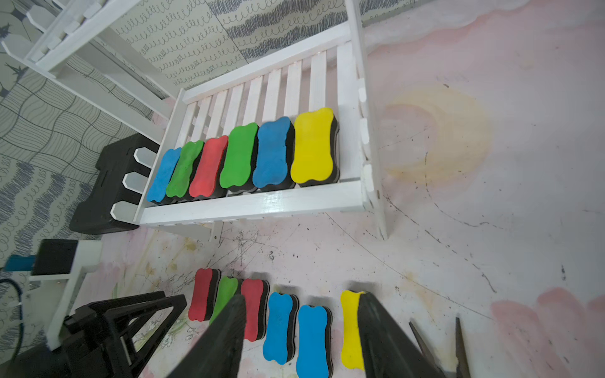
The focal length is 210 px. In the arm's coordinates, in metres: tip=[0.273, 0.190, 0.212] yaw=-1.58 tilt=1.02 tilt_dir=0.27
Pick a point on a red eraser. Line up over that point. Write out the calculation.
Red eraser: pixel (255, 288)
Where the gripper would land: (367, 307)
Gap right in the image ≈ -0.151 m
Gap up in the image ≈ 0.021 m
Image right, in the arm's axes = (cos(yaw), sin(yaw)) = (cos(-1.58), sin(-1.58)) = (-0.009, -1.000)
Image up, in the arm's axes = (-sin(yaw), cos(yaw)) = (1.000, -0.009)
Move = gap right * image right + gap up * image up = -0.151 * (-0.009, -1.000) + 0.021 * (1.000, -0.009) = (0.022, 0.151) m
New position = tip + move = (0.273, 0.190) + (0.022, 0.151) = (0.295, 0.341) m
Length of the move = sqrt(0.022^2 + 0.151^2) = 0.153 m
Lined up already (within 0.02 m)? 0.153 >= 0.02, so no
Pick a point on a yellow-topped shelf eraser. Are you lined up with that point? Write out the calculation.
Yellow-topped shelf eraser: pixel (314, 169)
Where the gripper would land: (367, 307)
Gap right in the image ≈ -0.008 m
Gap up in the image ≈ 0.094 m
Image right, in the arm's axes = (cos(yaw), sin(yaw)) = (cos(-1.58), sin(-1.58)) = (-0.009, -1.000)
Image up, in the arm's axes = (-sin(yaw), cos(yaw)) = (1.000, -0.009)
Move = gap right * image right + gap up * image up = -0.008 * (-0.009, -1.000) + 0.094 * (1.000, -0.009) = (0.094, 0.007) m
New position = tip + move = (0.273, 0.190) + (0.094, 0.007) = (0.367, 0.197) m
Length of the move = sqrt(0.094^2 + 0.007^2) = 0.094 m
Lined up (within 0.02 m)? 0.094 >= 0.02, so no
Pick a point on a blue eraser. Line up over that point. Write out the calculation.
Blue eraser: pixel (156, 193)
Where the gripper would land: (367, 307)
Gap right in the image ≈ -0.213 m
Gap up in the image ≈ 0.112 m
Image right, in the arm's axes = (cos(yaw), sin(yaw)) = (cos(-1.58), sin(-1.58)) = (-0.009, -1.000)
Image up, in the arm's axes = (-sin(yaw), cos(yaw)) = (1.000, -0.009)
Move = gap right * image right + gap up * image up = -0.213 * (-0.009, -1.000) + 0.112 * (1.000, -0.009) = (0.114, 0.212) m
New position = tip + move = (0.273, 0.190) + (0.114, 0.212) = (0.387, 0.402) m
Length of the move = sqrt(0.114^2 + 0.212^2) = 0.241 m
Lined up already (within 0.02 m)? 0.241 >= 0.02, so no
